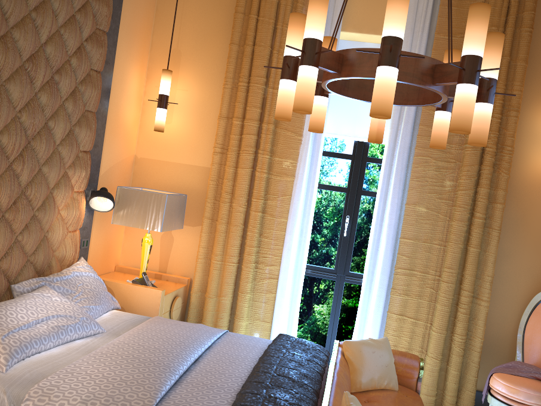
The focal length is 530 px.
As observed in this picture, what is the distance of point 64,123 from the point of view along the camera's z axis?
3.50 meters

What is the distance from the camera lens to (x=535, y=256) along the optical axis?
168 inches

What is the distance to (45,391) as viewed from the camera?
2.39 meters

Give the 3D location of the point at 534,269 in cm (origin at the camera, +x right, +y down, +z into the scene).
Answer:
(214, 54, 426)

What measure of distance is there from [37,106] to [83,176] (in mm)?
721

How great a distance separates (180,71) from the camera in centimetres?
477

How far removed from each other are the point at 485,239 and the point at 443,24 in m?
1.74

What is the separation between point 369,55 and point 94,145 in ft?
8.03

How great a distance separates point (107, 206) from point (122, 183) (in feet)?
2.08

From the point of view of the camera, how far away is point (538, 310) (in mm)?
4125

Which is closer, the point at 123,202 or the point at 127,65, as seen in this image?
the point at 123,202

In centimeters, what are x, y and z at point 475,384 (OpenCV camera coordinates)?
(162, 143, 414)

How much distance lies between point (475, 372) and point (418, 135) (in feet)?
6.35

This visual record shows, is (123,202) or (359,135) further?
(359,135)

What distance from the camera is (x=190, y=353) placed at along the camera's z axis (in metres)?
3.03

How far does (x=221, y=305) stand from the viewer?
14.7 ft

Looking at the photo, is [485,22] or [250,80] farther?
[250,80]

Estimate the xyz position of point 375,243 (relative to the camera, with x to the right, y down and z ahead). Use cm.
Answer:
(87, 34, 439)

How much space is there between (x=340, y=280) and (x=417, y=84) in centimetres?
276

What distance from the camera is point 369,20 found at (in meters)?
4.48

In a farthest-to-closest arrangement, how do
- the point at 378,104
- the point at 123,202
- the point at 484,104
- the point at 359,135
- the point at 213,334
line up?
1. the point at 359,135
2. the point at 123,202
3. the point at 213,334
4. the point at 484,104
5. the point at 378,104

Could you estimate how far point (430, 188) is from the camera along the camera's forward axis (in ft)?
14.0

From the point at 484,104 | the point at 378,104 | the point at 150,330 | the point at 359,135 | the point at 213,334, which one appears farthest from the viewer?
the point at 359,135
